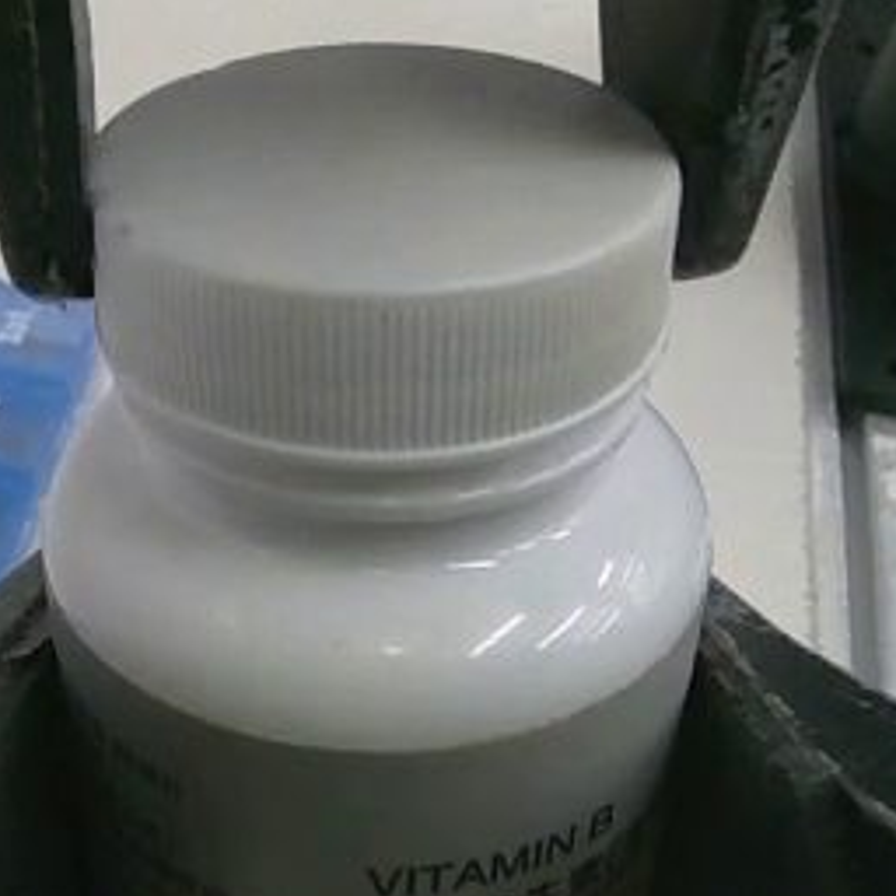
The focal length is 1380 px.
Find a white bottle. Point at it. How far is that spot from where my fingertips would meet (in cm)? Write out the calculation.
Where the fingertips would meet: pixel (376, 561), depth ≈ 14.9 cm
White bottle: pixel (379, 530), depth ≈ 8.5 cm
Forward = object depth - fingertip depth = 8.5 - 14.9 = -6.4 cm
Right of the fingertips ≈ 0.0 cm
Down from the fingertips ≈ -1.0 cm
Total distance = √(forward² + right² + down²) = √((-6.4)² + 0.0² + (-1.0)²) = 6.5 cm
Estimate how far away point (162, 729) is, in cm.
9.0
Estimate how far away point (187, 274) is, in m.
0.079
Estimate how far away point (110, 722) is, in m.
0.094
